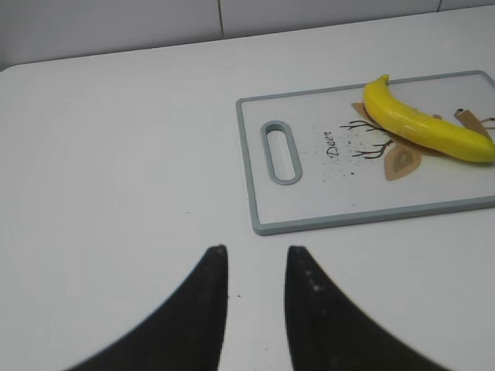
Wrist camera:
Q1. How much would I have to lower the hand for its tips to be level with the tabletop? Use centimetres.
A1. 23.9 centimetres

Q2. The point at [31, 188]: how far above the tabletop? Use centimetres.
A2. 0.0 centimetres

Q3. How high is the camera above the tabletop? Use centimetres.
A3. 35.1 centimetres

